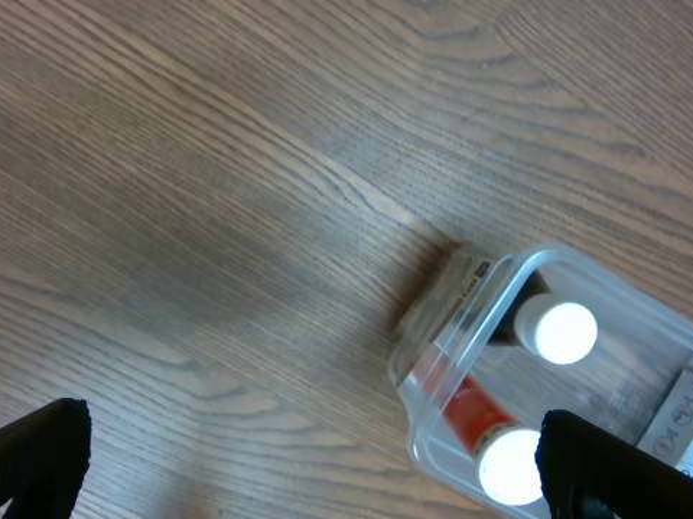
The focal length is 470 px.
> Fingertips to the container at pixel <609, 387>, what's the distance?
34.7 centimetres
